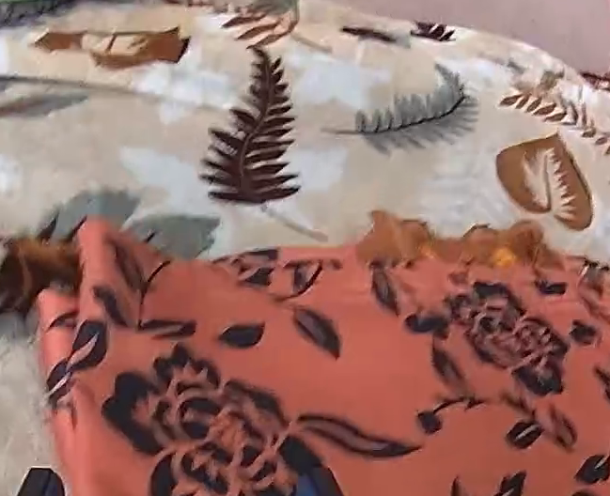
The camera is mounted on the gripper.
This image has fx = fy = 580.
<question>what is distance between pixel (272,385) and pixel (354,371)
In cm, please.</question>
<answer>About 3.9 cm, straight-line.</answer>
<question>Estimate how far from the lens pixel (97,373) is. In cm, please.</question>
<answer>About 19.4 cm from the camera.</answer>
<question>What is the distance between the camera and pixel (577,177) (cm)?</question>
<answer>I'd estimate 55.5 cm.</answer>
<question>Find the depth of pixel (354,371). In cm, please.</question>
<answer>Maybe 24.3 cm.</answer>
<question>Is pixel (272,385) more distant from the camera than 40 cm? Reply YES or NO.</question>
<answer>NO.</answer>
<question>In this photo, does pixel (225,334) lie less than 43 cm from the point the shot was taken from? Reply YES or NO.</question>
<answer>YES.</answer>
